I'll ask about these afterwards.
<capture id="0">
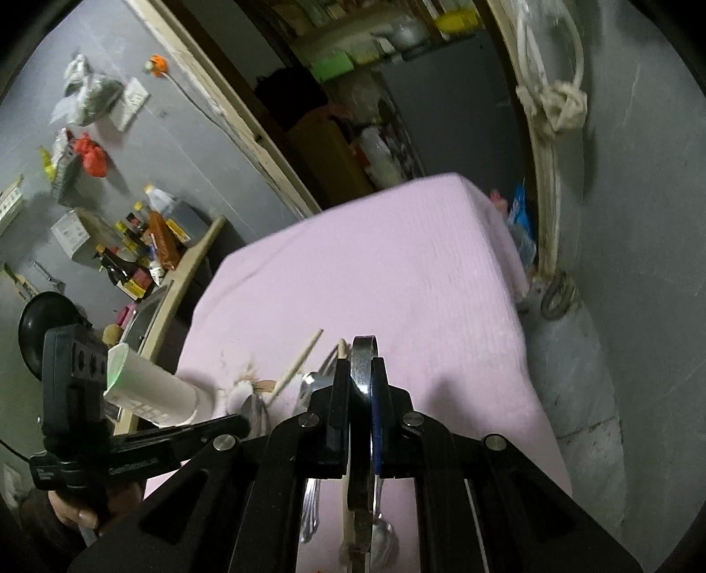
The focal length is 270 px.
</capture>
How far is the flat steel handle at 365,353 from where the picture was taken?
~12.0 cm

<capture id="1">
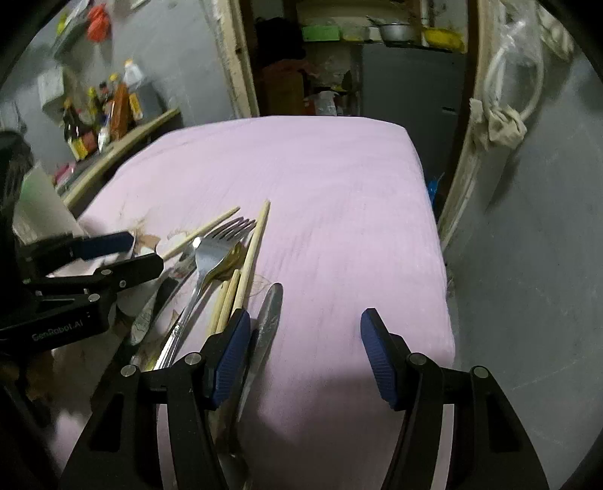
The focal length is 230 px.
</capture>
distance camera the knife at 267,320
~12.5 cm

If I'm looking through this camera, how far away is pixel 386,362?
~7.8 cm

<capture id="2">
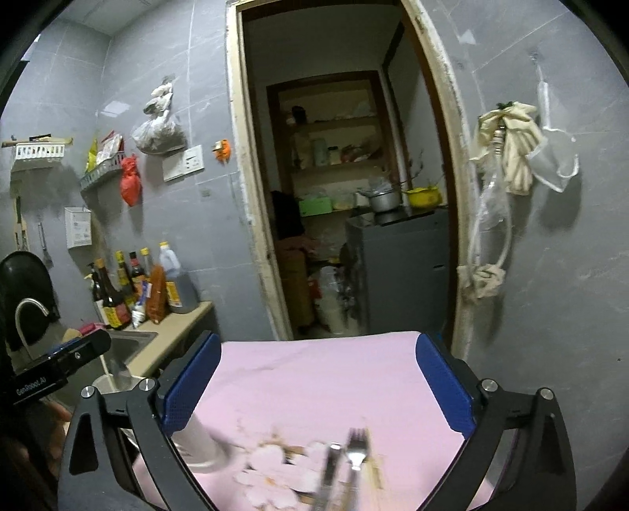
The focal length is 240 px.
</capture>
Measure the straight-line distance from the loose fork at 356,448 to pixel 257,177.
~74.9 cm

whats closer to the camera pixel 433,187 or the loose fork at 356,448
the loose fork at 356,448

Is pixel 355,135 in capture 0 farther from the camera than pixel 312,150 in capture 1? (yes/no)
yes

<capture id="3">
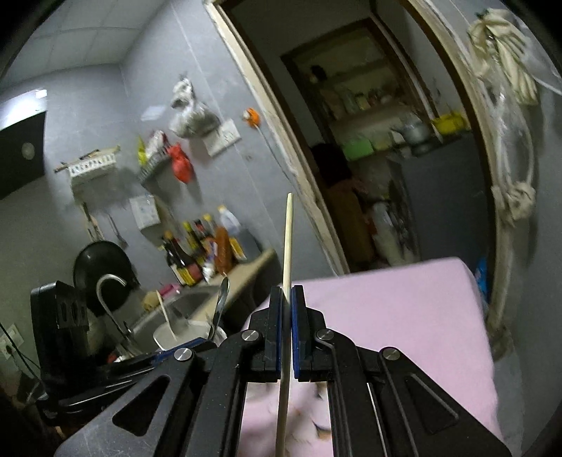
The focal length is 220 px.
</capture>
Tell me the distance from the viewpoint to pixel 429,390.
~4.6 cm

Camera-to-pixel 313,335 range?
~8.7 cm

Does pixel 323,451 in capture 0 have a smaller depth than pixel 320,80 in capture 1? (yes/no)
yes

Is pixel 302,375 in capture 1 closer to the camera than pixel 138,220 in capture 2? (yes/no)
yes

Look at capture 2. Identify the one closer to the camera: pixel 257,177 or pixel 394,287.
pixel 257,177

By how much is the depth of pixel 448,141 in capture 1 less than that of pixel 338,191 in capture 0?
68.8 cm

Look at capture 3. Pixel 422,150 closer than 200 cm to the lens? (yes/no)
yes

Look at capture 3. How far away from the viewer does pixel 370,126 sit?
~161.5 cm

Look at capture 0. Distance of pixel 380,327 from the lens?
~24.0 cm

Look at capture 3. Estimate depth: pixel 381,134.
~159.7 cm

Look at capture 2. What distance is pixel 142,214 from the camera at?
~74.3 cm

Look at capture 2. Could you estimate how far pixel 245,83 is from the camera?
~63.3 cm

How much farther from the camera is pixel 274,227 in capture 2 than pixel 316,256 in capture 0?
55.7 cm

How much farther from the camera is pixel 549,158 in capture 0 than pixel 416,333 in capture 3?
26.6 cm

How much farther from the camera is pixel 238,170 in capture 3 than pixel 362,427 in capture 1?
72.1 cm

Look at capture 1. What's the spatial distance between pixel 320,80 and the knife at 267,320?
~180.2 cm

